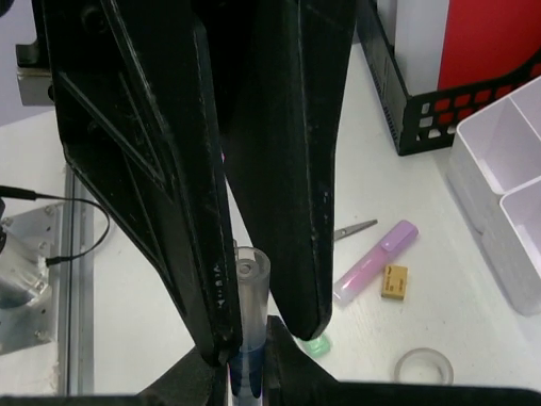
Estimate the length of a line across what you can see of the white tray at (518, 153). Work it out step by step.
Real span ≈ 20.6 cm
Edges: (516, 91), (516, 308)
Span in the image = 308 - 91 = 217 px
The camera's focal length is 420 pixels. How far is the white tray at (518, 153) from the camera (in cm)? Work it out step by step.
Depth = focal length × real span / span in the image = 420 × 20.6 / 217 = 39.9 cm
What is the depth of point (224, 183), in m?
0.08
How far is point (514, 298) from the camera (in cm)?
38.9
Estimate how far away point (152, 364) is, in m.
0.45
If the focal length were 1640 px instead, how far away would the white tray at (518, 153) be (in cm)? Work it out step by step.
Depth = focal length × real span / span in the image = 1640 × 20.6 / 217 = 155.7 cm
